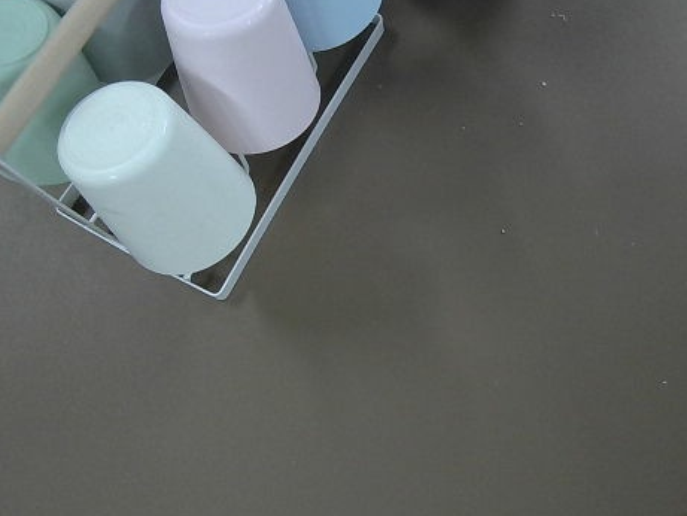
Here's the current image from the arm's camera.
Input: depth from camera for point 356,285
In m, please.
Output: 0.45
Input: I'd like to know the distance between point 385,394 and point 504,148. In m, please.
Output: 0.18
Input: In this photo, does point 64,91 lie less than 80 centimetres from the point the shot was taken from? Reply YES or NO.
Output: YES.
